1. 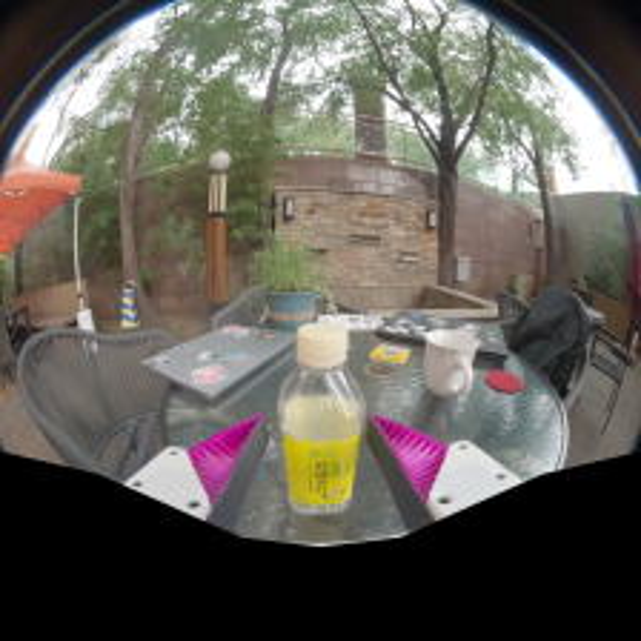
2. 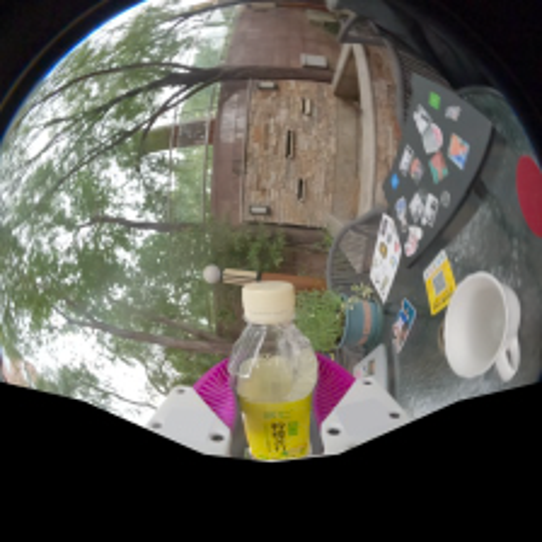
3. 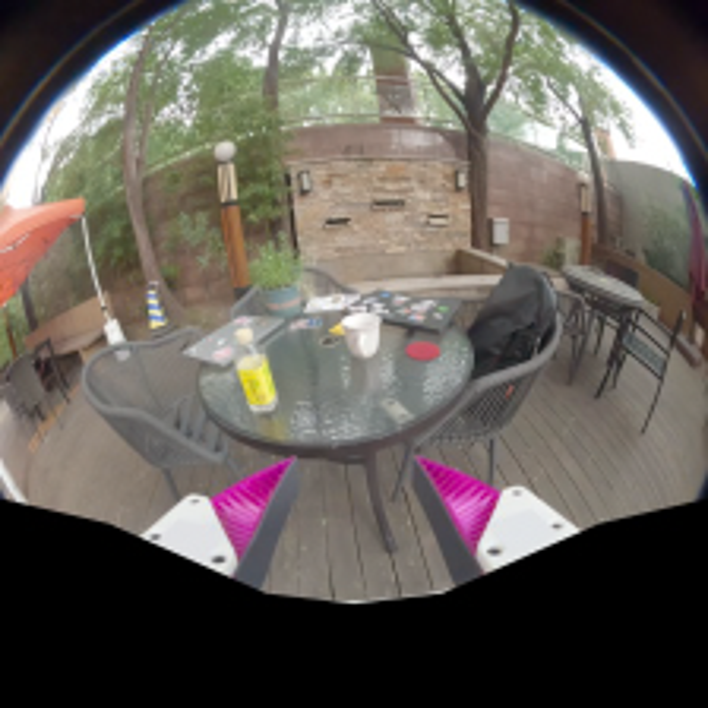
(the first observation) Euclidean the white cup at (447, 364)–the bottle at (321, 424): 0.29 m.
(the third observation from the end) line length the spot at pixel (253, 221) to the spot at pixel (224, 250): 0.54 m.
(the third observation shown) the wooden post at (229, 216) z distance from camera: 2.28 m.
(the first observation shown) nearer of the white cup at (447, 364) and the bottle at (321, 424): The bottle.
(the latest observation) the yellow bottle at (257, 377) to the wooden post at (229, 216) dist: 2.48 m.
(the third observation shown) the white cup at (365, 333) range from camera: 0.67 m.
